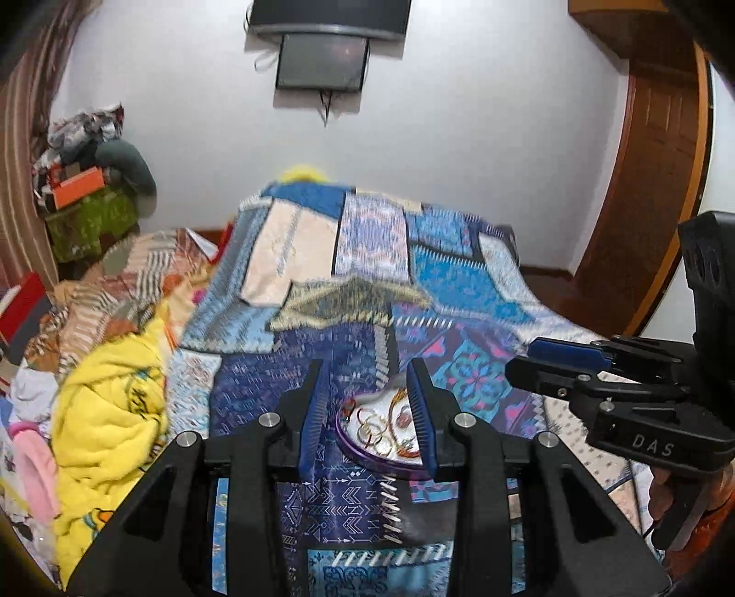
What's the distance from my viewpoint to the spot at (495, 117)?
1213 mm
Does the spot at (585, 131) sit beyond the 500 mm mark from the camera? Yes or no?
yes
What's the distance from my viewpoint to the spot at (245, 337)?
334 mm
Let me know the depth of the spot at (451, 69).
1043 mm
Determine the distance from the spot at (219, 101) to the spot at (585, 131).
2236 mm
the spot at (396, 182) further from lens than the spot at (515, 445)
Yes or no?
yes
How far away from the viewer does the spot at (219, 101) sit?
987 mm
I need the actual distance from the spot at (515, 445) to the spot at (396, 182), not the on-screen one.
1483 mm
